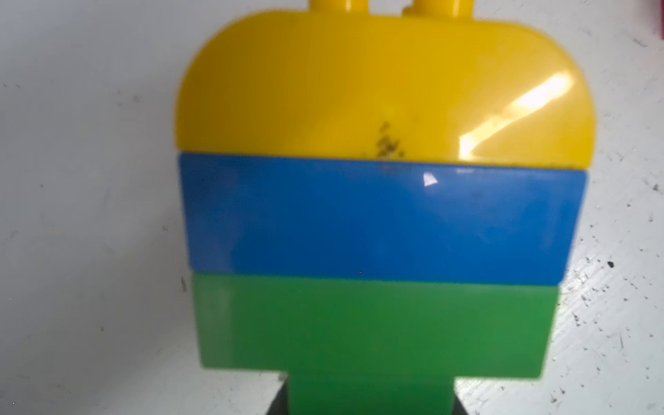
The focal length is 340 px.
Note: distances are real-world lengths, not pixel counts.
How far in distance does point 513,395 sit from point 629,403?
0.064 metres

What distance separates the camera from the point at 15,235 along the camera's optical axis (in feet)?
0.724

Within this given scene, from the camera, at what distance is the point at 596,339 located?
182mm

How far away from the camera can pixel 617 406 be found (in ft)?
0.589

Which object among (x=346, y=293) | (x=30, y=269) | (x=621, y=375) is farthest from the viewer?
(x=30, y=269)

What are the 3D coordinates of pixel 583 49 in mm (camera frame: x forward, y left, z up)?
(186, -149, 87)

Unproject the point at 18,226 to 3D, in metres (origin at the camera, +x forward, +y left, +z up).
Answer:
(0.221, 0.182, -0.010)

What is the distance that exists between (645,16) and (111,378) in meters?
0.367

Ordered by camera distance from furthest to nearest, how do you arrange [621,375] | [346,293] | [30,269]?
1. [30,269]
2. [621,375]
3. [346,293]

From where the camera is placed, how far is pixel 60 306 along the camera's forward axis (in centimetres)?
21.6

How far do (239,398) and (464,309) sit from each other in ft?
0.603

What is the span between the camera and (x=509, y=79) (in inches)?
1.82

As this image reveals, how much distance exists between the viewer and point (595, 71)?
0.185 metres

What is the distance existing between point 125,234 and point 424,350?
0.672ft

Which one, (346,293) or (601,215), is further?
(601,215)

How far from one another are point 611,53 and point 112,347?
0.330 metres

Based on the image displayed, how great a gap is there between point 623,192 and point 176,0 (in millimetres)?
284

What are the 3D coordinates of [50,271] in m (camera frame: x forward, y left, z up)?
(0.218, 0.161, -0.034)

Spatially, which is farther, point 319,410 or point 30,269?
point 30,269

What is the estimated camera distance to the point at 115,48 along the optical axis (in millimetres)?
218

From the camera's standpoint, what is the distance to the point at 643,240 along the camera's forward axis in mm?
180

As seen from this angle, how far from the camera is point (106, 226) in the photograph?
0.705 feet
